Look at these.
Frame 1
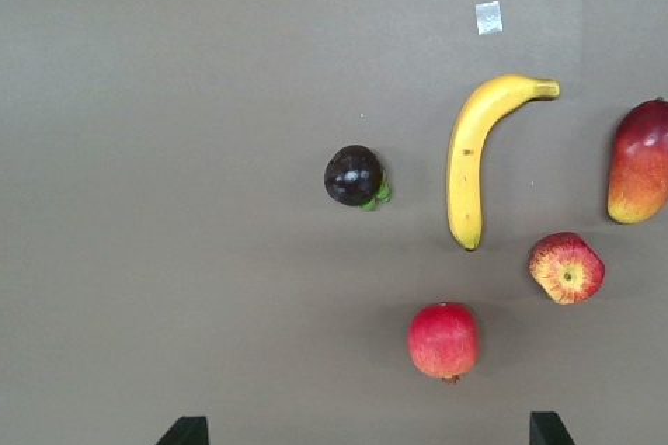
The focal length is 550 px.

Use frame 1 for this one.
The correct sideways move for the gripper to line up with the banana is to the right.
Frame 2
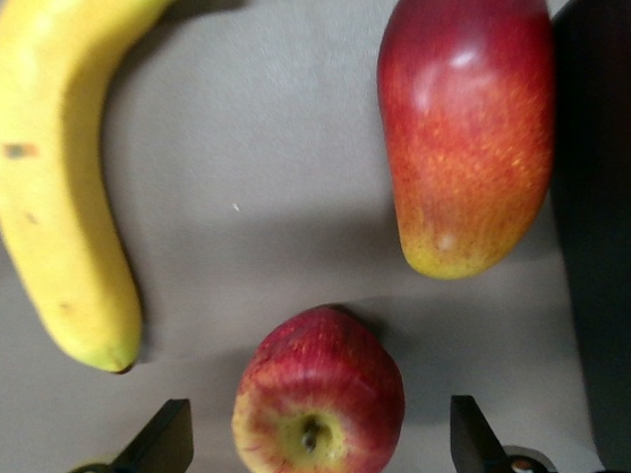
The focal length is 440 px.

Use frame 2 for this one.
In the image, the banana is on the left.
